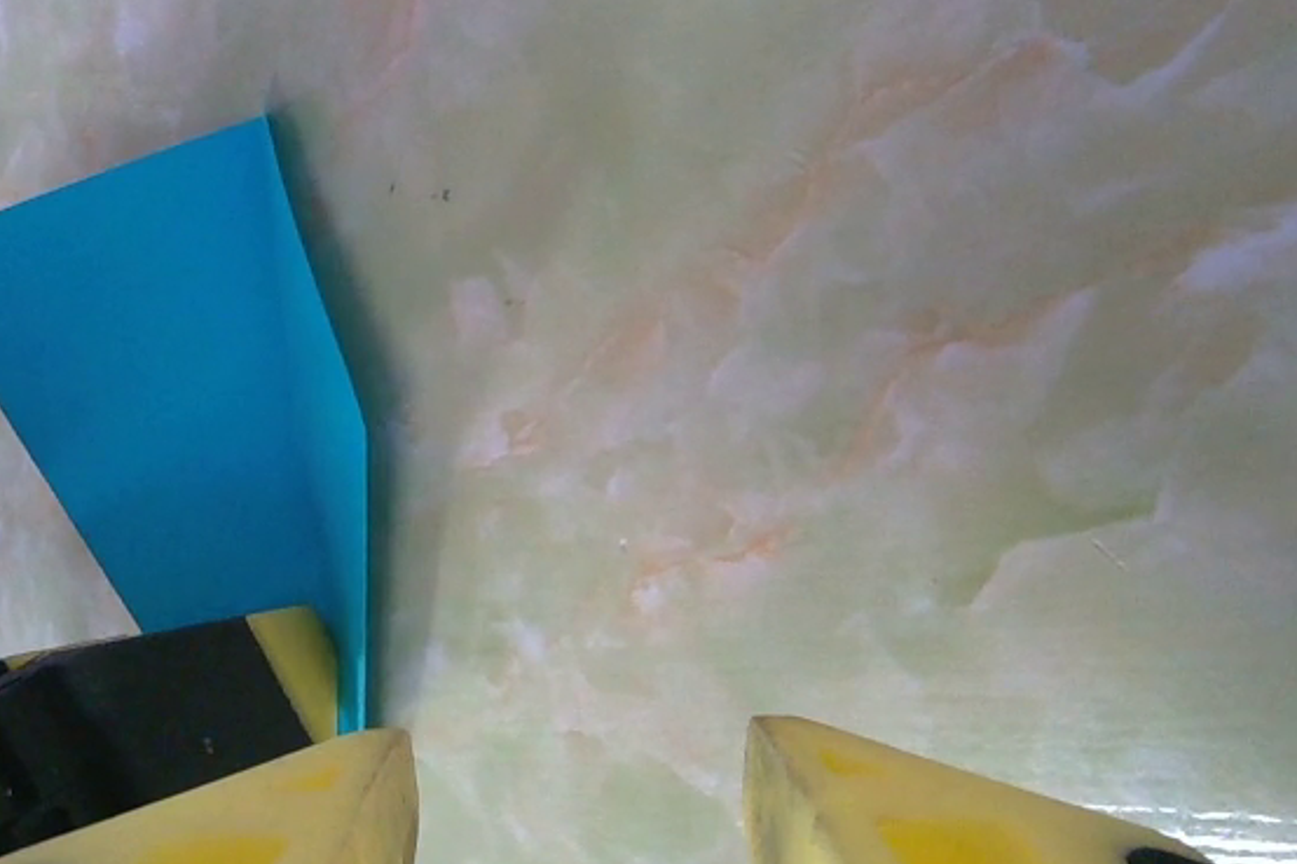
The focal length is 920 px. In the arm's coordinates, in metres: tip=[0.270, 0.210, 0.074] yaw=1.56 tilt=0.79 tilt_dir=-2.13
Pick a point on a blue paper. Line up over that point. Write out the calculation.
Blue paper: pixel (136, 312)
Where the gripper would land: (842, 625)
Gap right in the picture ≈ -0.174 m
Gap up in the picture ≈ 0.056 m
Picture right, in the arm's axes = (cos(yaw), sin(yaw)) = (cos(1.56), sin(1.56)) = (0.011, 1.000)
Picture up, in the arm's axes = (-sin(yaw), cos(yaw)) = (-1.000, 0.011)
Move = gap right * picture right + gap up * picture up = -0.174 * (0.011, 1.000) + 0.056 * (-1.000, 0.011) = (-0.058, -0.173) m
Target = tip + move = (0.270, 0.210) + (-0.058, -0.173) = (0.212, 0.037) m
Length of the move = sqrt((-0.058)^2 + (-0.173)^2) = 0.182 m
Already lined up (within 0.02 m)? 0.182 >= 0.02, so no
